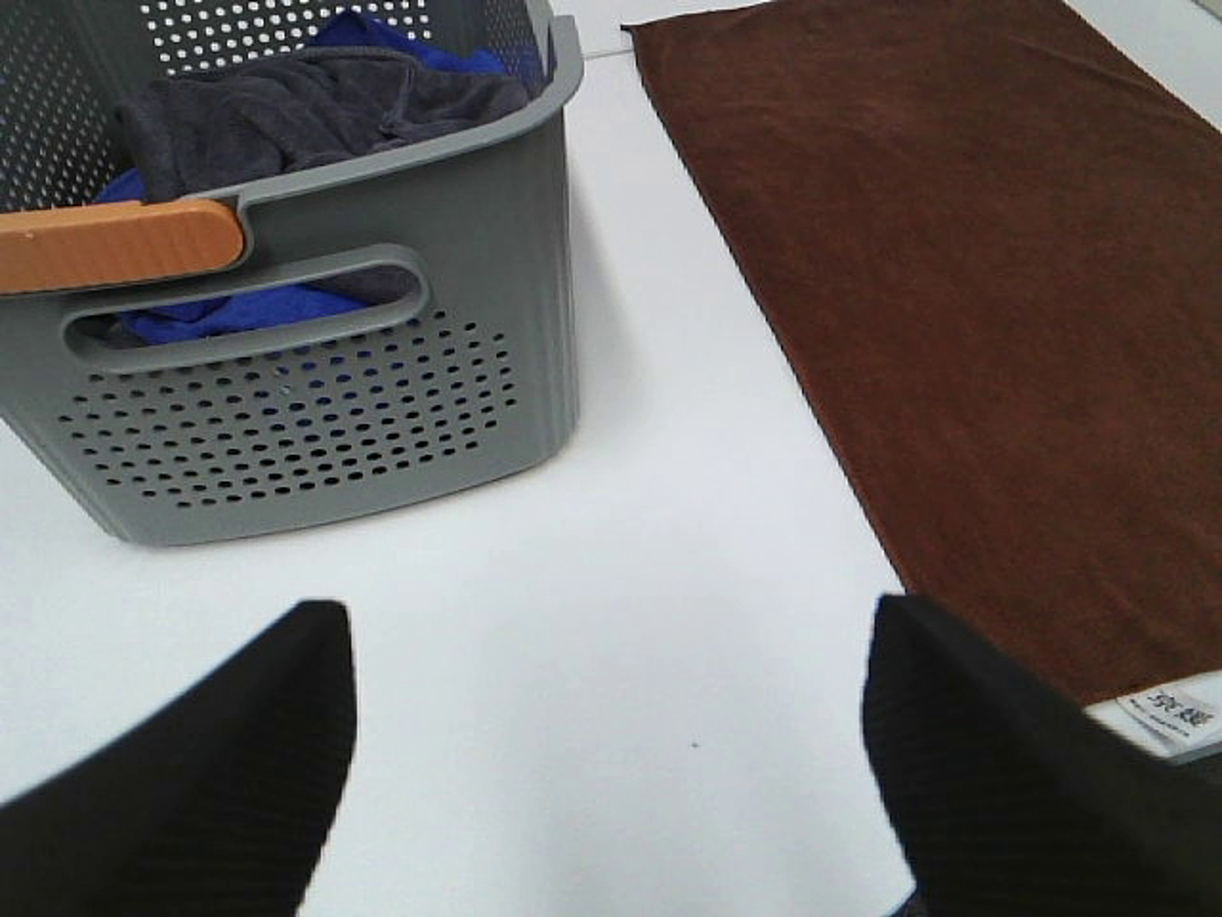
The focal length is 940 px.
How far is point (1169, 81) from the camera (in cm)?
65.0
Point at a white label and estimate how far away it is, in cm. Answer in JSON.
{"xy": [1167, 715], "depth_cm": 35.8}
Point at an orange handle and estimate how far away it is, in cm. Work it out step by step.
Location: (113, 245)
Edge pixels: (116, 204), (124, 284)
Size in the image = √((124 − 116)² + (284 − 204)²) = 80 px
Actual size ≈ 2.5 cm
Distance from the camera = focal length × actual size / size in the image = 940 × 2.5 / 80 = 29.4 cm
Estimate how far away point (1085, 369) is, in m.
0.48
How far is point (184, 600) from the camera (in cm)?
41.5
